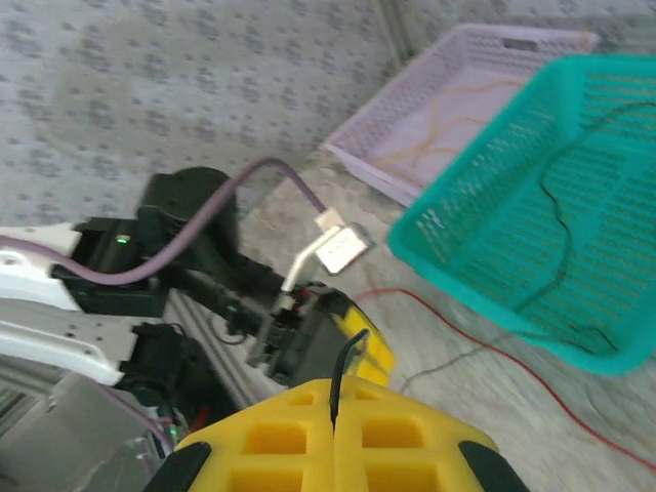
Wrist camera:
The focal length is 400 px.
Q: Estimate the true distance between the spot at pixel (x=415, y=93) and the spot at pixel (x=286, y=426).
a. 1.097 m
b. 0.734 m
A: b
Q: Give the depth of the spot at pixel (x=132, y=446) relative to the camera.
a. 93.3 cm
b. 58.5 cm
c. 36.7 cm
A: b
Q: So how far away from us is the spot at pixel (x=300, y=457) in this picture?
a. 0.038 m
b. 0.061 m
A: b
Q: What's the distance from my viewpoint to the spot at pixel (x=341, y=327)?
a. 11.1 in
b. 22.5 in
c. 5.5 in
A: a
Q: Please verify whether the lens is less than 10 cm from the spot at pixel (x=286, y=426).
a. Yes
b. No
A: a
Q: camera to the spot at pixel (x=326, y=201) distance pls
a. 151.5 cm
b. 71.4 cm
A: b
